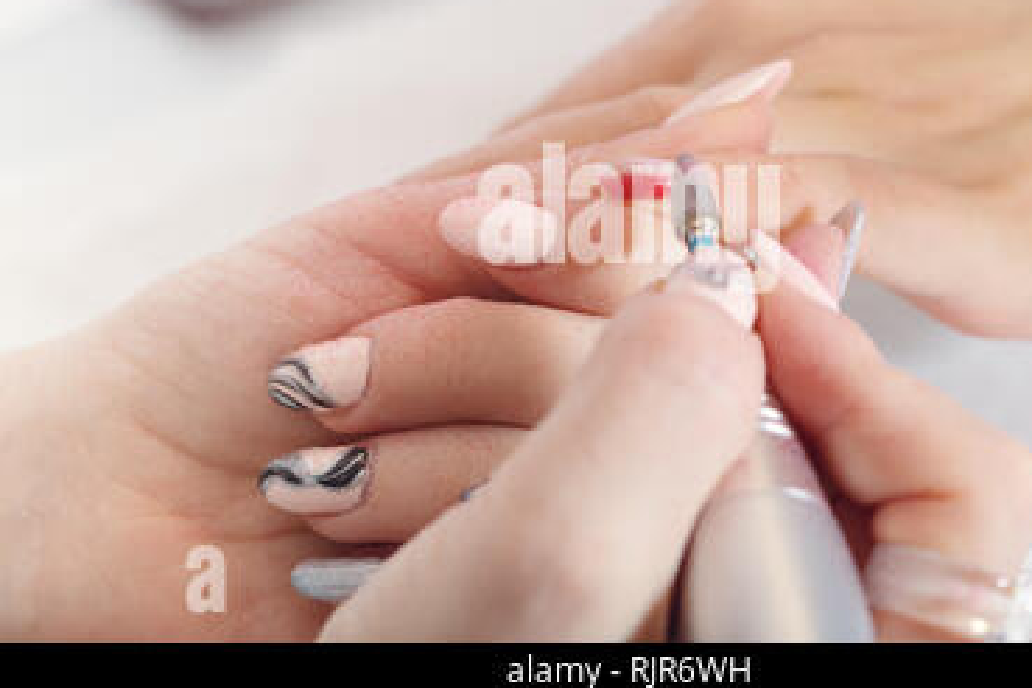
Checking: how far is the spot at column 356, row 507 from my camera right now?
Approximately 40.5 centimeters.
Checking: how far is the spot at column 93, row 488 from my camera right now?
Approximately 42.7 centimeters.
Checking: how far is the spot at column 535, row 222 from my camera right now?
Approximately 40.7 centimeters.
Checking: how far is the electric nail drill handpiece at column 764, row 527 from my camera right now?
Approximately 30.9 centimeters.
